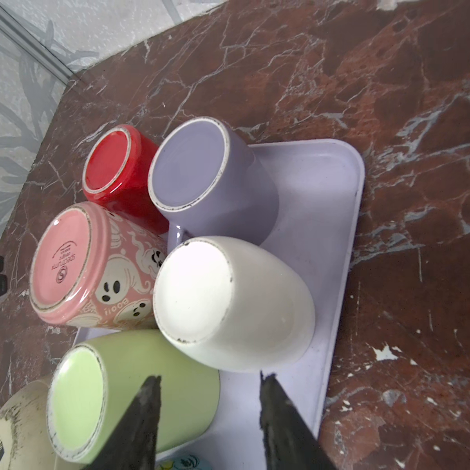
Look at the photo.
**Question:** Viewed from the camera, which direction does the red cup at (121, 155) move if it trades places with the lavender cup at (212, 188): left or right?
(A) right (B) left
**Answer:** (A)

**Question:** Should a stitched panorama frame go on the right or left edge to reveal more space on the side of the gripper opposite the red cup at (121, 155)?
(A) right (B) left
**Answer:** (A)

